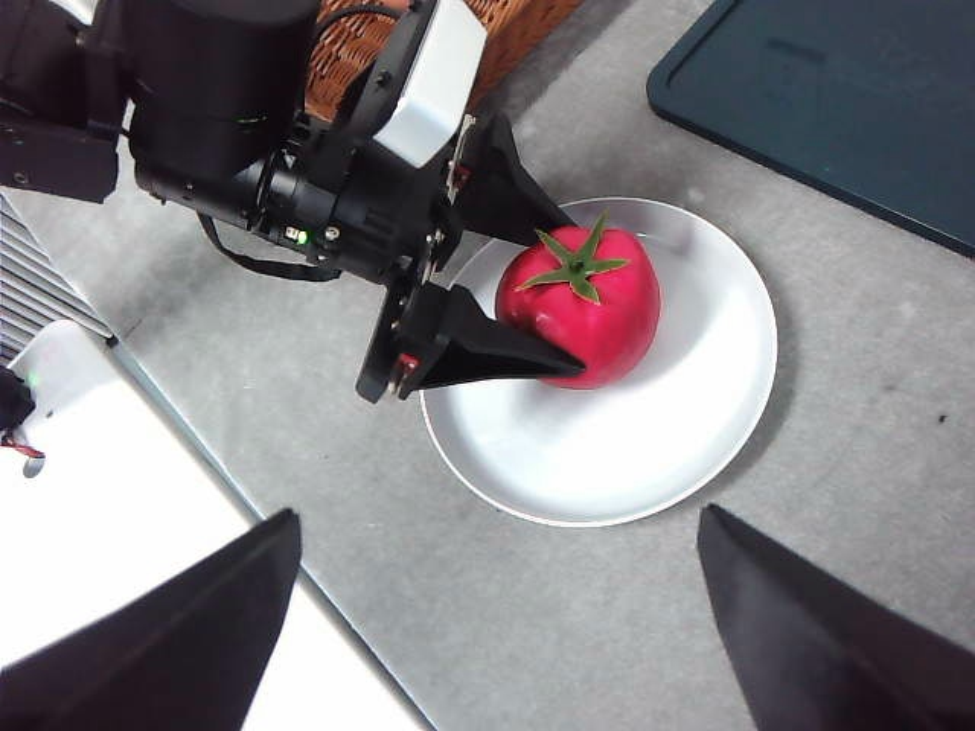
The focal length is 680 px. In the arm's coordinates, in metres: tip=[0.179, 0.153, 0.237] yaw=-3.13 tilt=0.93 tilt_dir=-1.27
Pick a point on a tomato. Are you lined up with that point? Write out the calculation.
Tomato: at (582, 305)
Where the gripper would land if lowered vertically: (675, 659)
Error right in the image ≈ -0.012 m
Error up in the image ≈ 0.136 m
Image right, in the arm's axes = (cos(yaw), sin(yaw)) = (cos(-3.13), sin(-3.13)) = (-1.000, -0.012)
Image up, in the arm's axes = (-sin(yaw), cos(yaw)) = (0.012, -1.000)
Move = error right · image right + error up · image up = -0.012 · (-1.000, -0.012) + 0.136 · (0.012, -1.000) = (0.014, -0.136) m
New position = tip + move = (0.179, 0.153) + (0.014, -0.136) = (0.193, 0.017) m
Length of the move = √(0.014² + (-0.136)²) = 0.137 m
Lined up (within 0.02 m)? 0.137 ≥ 0.02, so no
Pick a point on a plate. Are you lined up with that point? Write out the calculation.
Plate: at (671, 428)
Where the gripper would land if lowered vertically: (675, 659)
Error right in the image ≈ 0.012 m
Error up in the image ≈ 0.103 m
Image right, in the arm's axes = (cos(yaw), sin(yaw)) = (cos(-3.13), sin(-3.13)) = (-1.000, -0.012)
Image up, in the arm's axes = (-sin(yaw), cos(yaw)) = (0.012, -1.000)
Move = error right · image right + error up · image up = 0.012 · (-1.000, -0.012) + 0.103 · (0.012, -1.000) = (-0.011, -0.103) m
New position = tip + move = (0.179, 0.153) + (-0.011, -0.103) = (0.168, 0.050) m
Length of the move = √((-0.011)² + (-0.103)²) = 0.104 m
Lined up (within 0.02 m)? 0.104 ≥ 0.02, so no
